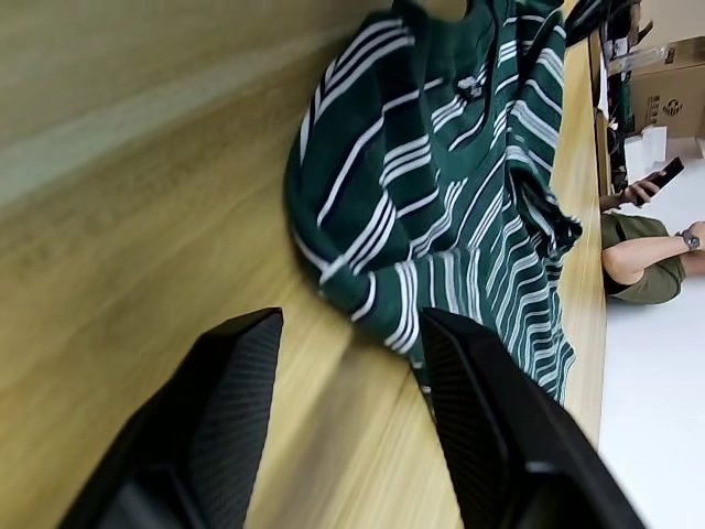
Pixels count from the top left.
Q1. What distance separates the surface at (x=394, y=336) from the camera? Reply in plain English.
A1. Approximately 140 millimeters.

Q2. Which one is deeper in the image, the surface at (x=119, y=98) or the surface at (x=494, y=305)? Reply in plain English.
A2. The surface at (x=494, y=305) is further away.

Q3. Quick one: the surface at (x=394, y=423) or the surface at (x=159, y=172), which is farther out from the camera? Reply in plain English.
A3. It's the surface at (x=394, y=423).

